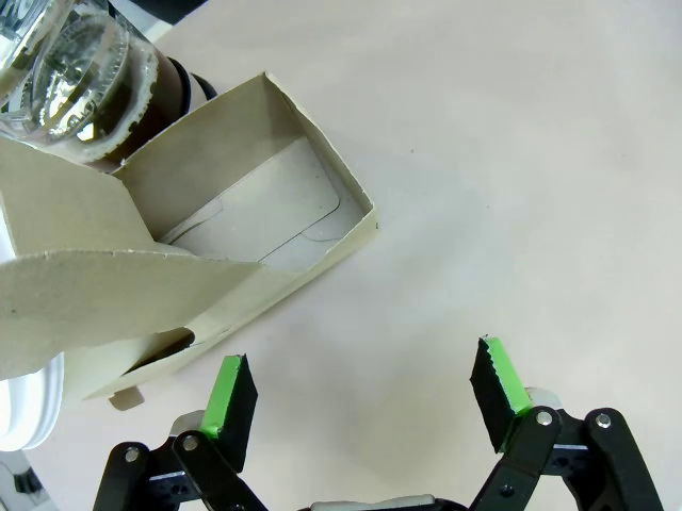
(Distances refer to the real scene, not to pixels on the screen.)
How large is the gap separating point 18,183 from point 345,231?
0.184 metres

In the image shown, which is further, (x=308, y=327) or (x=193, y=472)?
(x=308, y=327)

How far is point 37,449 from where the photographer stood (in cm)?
27.2

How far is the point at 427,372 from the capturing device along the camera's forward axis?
22.9 centimetres

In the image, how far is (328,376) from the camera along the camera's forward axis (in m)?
0.238

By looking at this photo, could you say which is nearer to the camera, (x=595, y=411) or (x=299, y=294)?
(x=595, y=411)

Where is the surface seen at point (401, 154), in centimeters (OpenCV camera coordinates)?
(3.9, -6.8, 24.0)

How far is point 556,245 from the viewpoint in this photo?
0.729ft

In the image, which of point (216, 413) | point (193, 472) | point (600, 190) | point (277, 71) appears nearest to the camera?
point (193, 472)

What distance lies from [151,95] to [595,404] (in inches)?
13.30

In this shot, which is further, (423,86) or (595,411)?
(423,86)

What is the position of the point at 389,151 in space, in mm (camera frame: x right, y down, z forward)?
(31, -70, 241)

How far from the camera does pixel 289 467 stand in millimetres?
237

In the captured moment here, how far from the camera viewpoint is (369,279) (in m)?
0.238

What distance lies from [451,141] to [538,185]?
6.5 cm

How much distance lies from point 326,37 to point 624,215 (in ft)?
0.815

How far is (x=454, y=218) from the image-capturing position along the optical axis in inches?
9.16

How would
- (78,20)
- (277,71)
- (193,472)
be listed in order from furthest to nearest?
1. (277,71)
2. (78,20)
3. (193,472)

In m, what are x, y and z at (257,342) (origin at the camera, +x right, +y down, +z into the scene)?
(-0.055, 0.053, 0.246)

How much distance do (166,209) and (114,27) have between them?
0.379ft

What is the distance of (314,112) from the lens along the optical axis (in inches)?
9.82

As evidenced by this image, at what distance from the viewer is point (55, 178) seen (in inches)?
4.50

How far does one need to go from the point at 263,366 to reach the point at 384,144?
16.5 centimetres
